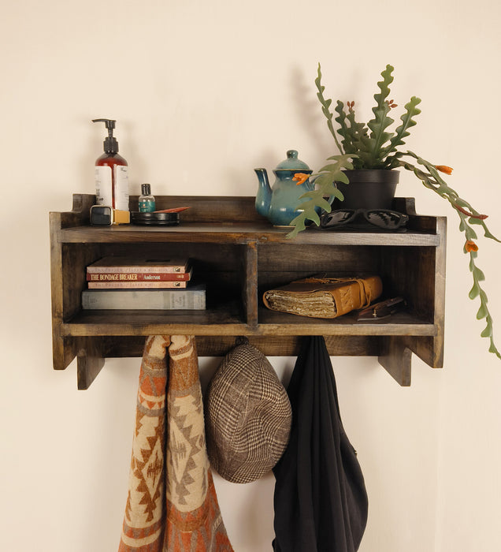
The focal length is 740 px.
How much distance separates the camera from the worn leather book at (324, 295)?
Around 138.4 centimetres

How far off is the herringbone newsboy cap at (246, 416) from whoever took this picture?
Around 149.4 centimetres

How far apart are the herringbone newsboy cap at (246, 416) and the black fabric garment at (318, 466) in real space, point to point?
Around 17.8 centimetres

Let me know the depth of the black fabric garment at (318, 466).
Around 149.4 centimetres

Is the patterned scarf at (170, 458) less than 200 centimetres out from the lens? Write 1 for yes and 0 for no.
1

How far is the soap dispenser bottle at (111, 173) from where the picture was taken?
Around 146.9 centimetres

